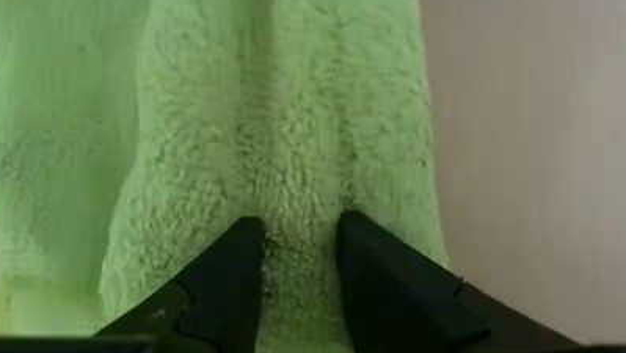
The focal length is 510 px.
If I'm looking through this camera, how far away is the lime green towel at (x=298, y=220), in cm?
I'd say 10.5 cm.

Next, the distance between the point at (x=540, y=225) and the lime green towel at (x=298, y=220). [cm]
Roughly 4.8 cm in a straight line.

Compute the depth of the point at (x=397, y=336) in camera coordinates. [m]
That's 0.075 m.

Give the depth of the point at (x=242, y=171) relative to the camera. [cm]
About 10.6 cm.

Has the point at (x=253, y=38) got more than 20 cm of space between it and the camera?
no

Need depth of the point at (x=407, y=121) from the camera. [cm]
That's 10.4 cm.

